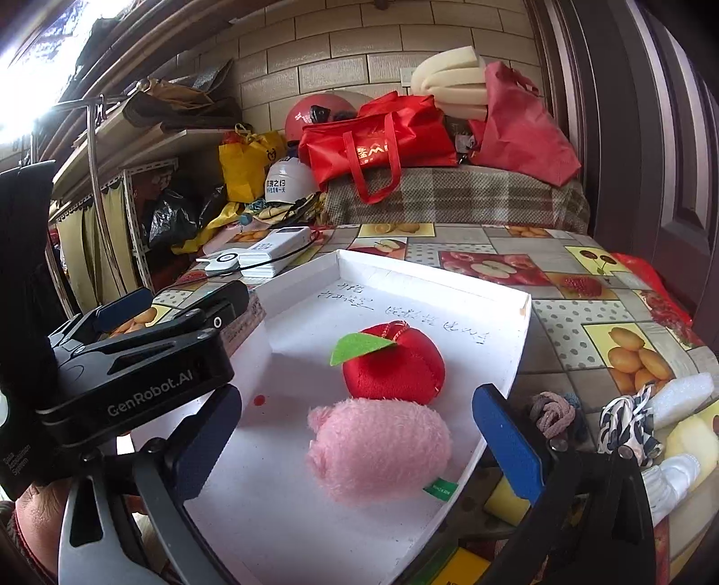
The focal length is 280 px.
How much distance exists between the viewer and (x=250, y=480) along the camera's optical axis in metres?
0.137

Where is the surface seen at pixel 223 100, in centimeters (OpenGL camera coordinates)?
(-52.5, 81.0, -77.9)

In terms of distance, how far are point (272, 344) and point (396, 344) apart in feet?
0.463

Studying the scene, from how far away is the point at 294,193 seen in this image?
2.633ft

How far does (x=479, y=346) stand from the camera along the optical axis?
23.2 cm

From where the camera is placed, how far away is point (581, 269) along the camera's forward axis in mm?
339

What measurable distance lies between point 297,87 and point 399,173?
0.680m

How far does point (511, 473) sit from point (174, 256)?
1.272 meters

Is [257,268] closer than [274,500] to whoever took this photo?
No

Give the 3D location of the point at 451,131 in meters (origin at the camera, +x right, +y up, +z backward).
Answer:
(0.292, 0.533, -0.697)

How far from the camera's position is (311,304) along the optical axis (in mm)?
321

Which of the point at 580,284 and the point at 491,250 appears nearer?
the point at 580,284

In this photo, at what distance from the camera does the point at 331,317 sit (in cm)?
29.3

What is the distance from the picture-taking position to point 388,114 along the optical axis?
0.567m

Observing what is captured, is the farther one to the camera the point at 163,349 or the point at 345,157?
the point at 345,157

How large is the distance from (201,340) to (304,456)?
11.1cm

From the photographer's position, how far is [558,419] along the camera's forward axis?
0.119 meters

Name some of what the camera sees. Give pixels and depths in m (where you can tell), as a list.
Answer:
- red plush apple (393,364): 0.161 m
- striped cloth (629,425)
- pink plush toy (380,450): 0.114 m
- fruit-patterned tablecloth (584,288): 0.293 m
- yellow sponge (508,500): 0.095 m
